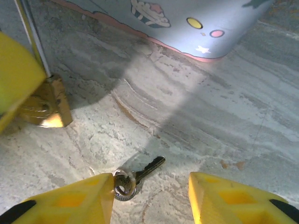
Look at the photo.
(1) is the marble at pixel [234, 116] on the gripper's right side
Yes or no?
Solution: Yes
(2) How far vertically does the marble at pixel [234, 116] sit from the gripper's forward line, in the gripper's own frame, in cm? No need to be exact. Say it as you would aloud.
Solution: Up: three centimetres
